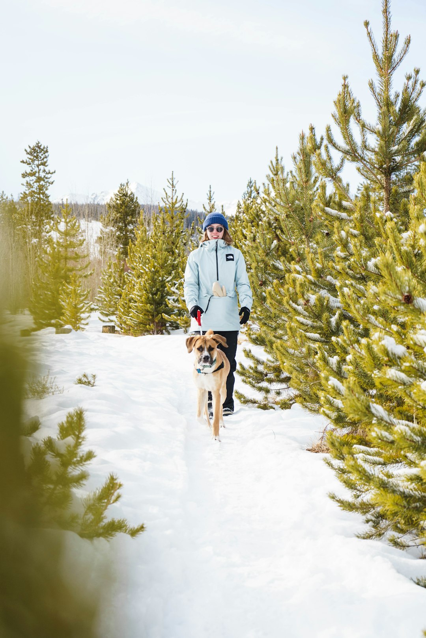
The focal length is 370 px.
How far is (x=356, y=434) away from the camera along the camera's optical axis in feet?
12.5

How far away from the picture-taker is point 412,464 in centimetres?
208

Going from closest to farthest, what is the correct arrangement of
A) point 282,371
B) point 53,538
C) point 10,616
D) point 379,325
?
1. point 10,616
2. point 53,538
3. point 379,325
4. point 282,371

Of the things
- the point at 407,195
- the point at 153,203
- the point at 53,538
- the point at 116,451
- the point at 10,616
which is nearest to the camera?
the point at 10,616

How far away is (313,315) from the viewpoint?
4.13m

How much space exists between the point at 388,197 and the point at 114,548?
4.52 m

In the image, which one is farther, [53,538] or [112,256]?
[112,256]

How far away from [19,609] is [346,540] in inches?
82.5

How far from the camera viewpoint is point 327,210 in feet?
14.9

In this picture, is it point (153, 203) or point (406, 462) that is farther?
point (153, 203)

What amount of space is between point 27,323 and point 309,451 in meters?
3.77

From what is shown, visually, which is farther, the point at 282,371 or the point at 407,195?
the point at 282,371

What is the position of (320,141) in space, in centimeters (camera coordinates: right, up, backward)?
(149, 246, -516)

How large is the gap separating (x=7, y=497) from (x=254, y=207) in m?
11.1

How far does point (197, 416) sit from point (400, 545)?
3.15 m

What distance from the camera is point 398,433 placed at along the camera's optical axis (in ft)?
6.19

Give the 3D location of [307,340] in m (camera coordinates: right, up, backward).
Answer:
(1.05, -0.24, -4.14)

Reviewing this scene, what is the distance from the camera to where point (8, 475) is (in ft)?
3.38

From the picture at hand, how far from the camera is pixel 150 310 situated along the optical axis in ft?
53.0

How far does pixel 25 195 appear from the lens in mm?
1517

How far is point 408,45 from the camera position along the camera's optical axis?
14.5 feet

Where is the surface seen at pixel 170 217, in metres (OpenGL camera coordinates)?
(-2.15, 5.12, -18.72)

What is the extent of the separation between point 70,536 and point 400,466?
1.90 metres
